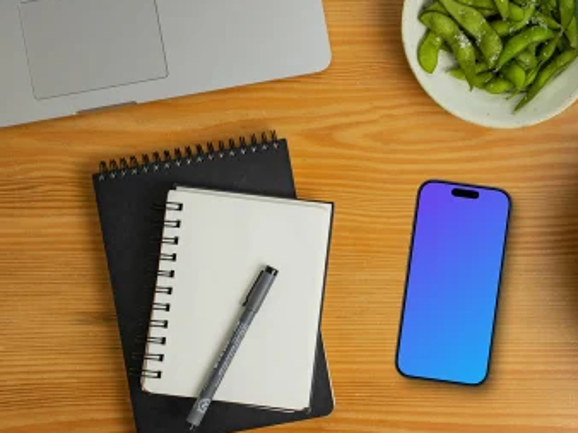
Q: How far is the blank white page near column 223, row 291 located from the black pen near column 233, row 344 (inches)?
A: 1.6 inches.
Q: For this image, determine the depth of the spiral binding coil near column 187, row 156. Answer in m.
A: 0.970 metres.
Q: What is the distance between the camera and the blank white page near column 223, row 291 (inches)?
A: 37.6 inches.
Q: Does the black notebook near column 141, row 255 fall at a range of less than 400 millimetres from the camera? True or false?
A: False.
